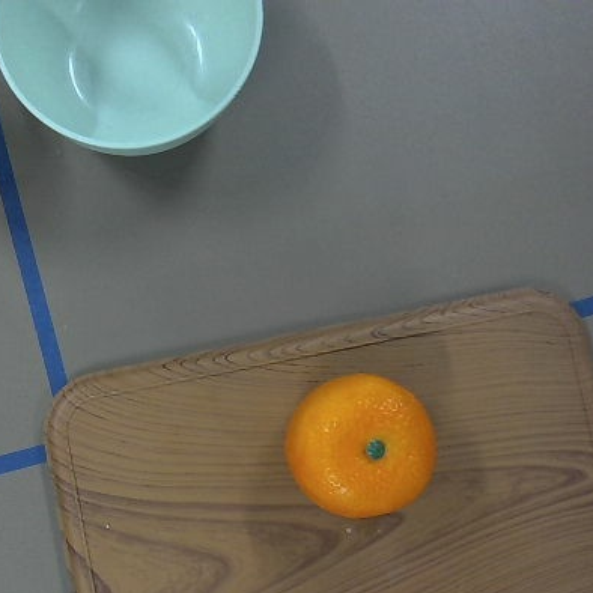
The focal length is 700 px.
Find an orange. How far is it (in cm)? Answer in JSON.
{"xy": [358, 440], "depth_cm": 32.8}
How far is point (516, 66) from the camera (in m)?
0.41
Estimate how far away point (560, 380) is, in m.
0.38
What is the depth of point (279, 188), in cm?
40.0
